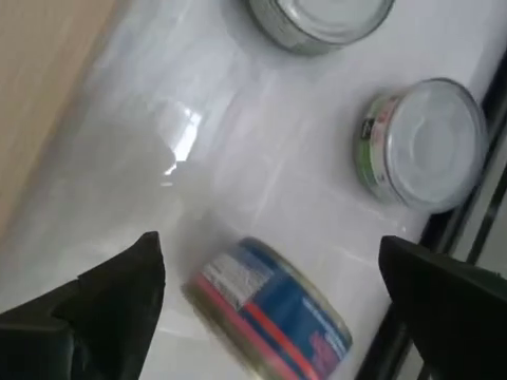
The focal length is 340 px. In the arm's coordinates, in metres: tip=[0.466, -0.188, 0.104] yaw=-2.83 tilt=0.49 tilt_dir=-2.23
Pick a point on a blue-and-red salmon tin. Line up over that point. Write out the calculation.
Blue-and-red salmon tin: at (257, 300)
Spot straight below the gripper: (202, 210)
Error right in the picture: about 0.004 m
Error up in the picture: about -0.029 m
Picture right, in the arm's axes = (cos(yaw), sin(yaw)) = (cos(-2.83), sin(-2.83)) = (-0.952, -0.307)
Picture up, in the arm's axes = (-sin(yaw), cos(yaw)) = (0.307, -0.952)
Move = error right * picture right + error up * picture up = 0.004 * (-0.952, -0.307) + (-0.029) * (0.307, -0.952) = (-0.013, 0.026) m
Target = tip + move = (0.466, -0.188) + (-0.013, 0.026) = (0.453, -0.162) m
Length of the move = sqrt((-0.013)^2 + 0.026^2) = 0.029 m
Lined up already (within 0.02 m)? 0.029 >= 0.02, so no
